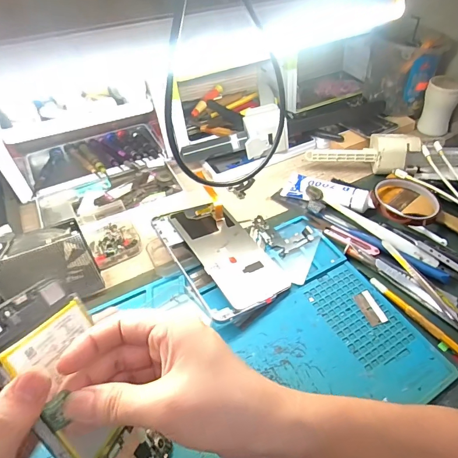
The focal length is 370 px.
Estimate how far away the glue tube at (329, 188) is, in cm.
49.9
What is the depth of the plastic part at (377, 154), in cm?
53.8
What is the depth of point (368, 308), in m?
0.382
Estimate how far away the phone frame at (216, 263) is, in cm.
41.3
